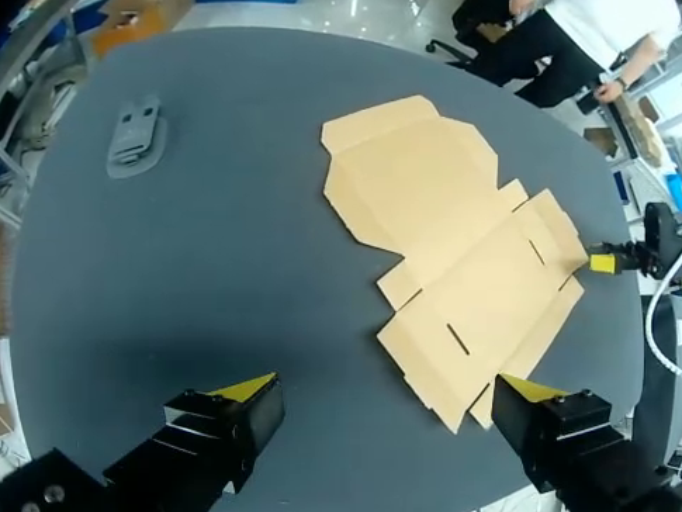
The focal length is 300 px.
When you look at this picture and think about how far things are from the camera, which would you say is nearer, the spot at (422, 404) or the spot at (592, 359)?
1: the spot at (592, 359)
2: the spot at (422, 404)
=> 2
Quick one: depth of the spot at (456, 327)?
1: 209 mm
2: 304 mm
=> 2
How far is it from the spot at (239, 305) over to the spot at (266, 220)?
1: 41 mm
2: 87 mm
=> 2
